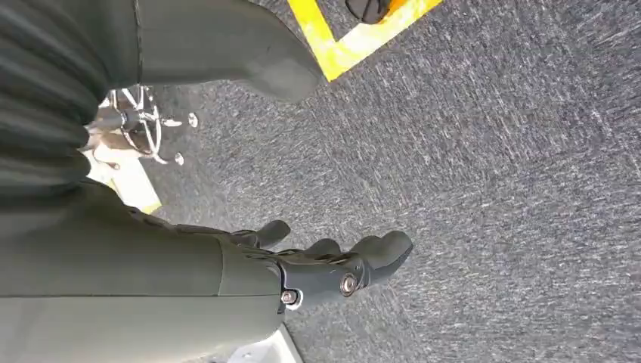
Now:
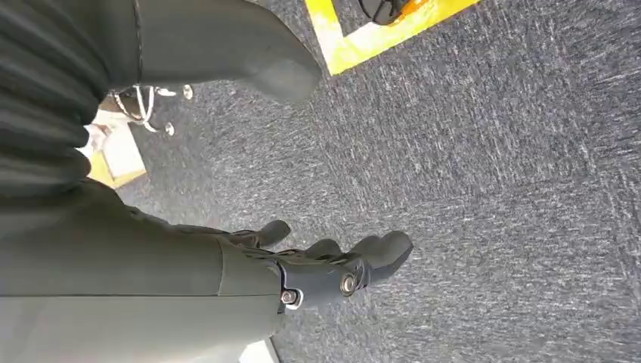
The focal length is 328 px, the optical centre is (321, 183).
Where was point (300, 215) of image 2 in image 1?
[316, 226]
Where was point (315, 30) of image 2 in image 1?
[308, 40]
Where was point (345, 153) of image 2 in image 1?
[352, 156]
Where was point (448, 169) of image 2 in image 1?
[458, 156]
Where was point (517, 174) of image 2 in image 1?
[530, 150]
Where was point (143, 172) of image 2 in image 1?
[159, 205]
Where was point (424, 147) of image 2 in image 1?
[431, 138]
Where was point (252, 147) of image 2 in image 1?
[260, 164]
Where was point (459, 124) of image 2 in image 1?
[463, 109]
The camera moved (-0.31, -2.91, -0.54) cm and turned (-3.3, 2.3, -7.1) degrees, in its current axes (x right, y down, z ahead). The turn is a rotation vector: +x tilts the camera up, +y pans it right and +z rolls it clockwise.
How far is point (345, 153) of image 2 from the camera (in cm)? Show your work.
Match in image 1: (352, 156)
Lens distortion: small
Corrected for the turn = (352, 156) rotated by (3.3, -2.3, 7.1) degrees = (343, 140)
Shift in y = 140 - 153 = -13 px
Pixels from centre = 140 - 183 = -43 px
Depth = (focal length × move down - pixels from centre × move ahead) / shift = (328 × (-2.91) - (-43) × (-0.54)) / (-13) = (-954.48 - 23.22) / (-13) = -977.7 / (-13) = 75.2 cm
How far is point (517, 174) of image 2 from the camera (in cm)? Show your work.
Match in image 1: (530, 150)
Lens distortion: small
Corrected for the turn = (530, 150) rotated by (3.3, -2.3, 7.1) degrees = (517, 157)
Shift in y = 157 - 174 = -17 px
Pixels from centre = 157 - 183 = -26 px
Depth = (focal length × move down - pixels from centre × move ahead) / shift = (328 × (-2.91) - (-26) × (-0.54)) / (-17) = (-954.48 - 14.04) / (-17) = -968.52 / (-17) = 57.0 cm
